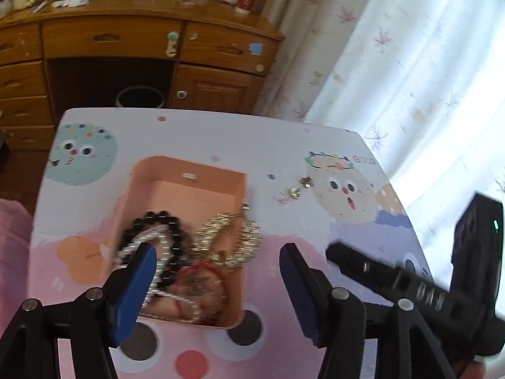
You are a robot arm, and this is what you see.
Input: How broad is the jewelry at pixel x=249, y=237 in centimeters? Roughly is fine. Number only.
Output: 7
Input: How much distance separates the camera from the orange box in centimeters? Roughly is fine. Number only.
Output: 32
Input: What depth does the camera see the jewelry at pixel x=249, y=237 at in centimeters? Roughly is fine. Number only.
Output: 23
